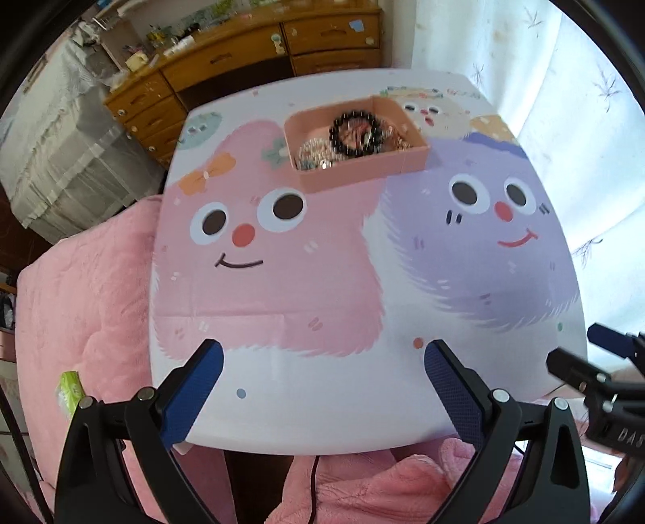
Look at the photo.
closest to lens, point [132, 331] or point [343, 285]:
point [343, 285]
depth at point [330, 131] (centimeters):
33
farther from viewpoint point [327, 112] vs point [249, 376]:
point [327, 112]
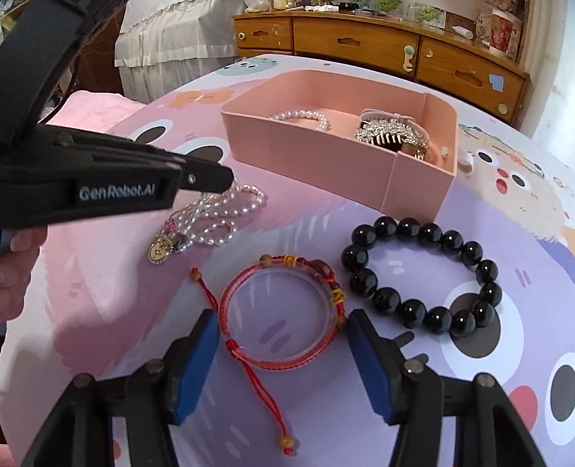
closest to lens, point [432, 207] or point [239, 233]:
point [432, 207]
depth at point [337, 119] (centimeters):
25
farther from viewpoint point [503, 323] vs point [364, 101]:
point [364, 101]
